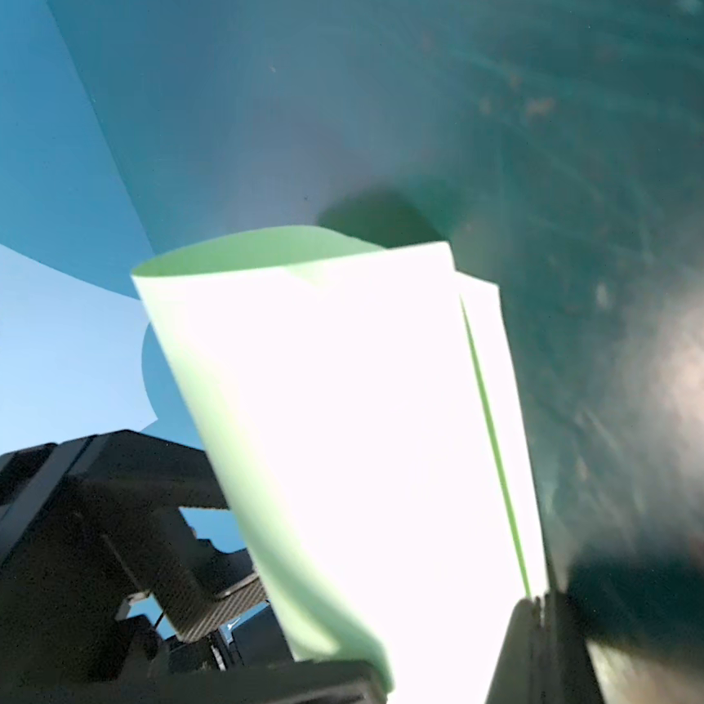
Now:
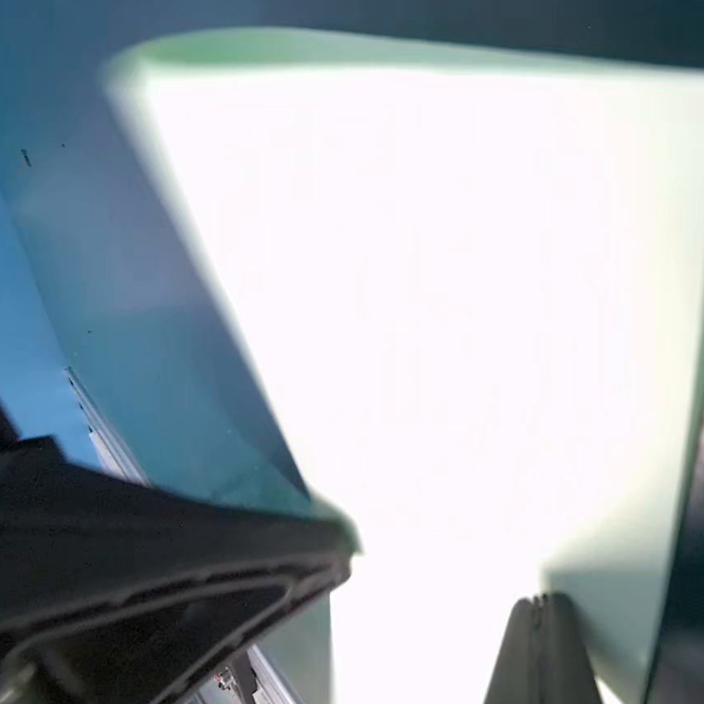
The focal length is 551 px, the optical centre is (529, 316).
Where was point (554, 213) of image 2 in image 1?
[444, 380]
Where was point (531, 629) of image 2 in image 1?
on the gripper
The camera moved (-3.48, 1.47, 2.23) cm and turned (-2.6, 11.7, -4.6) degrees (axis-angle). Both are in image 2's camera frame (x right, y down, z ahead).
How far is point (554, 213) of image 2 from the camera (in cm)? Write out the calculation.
Same point in image 1: (444, 380)
Lens distortion: small, but non-square pixels can throw off triangulation
Estimated depth: about 6.2 cm
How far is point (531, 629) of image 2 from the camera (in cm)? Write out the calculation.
Same point in image 1: it moves with the camera, so can't triangulate
Estimated depth: about 8.3 cm
